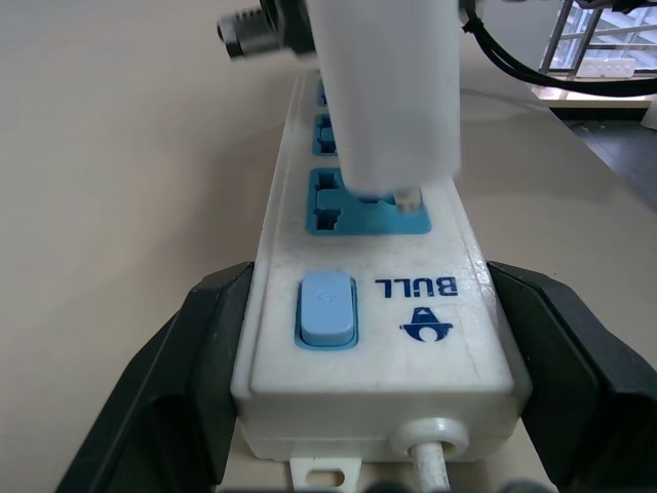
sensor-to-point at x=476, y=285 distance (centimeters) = 9.0
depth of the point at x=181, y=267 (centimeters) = 14.0
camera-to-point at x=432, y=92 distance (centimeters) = 6.5
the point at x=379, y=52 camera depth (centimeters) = 6.3
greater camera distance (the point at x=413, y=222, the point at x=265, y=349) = point at x=413, y=222
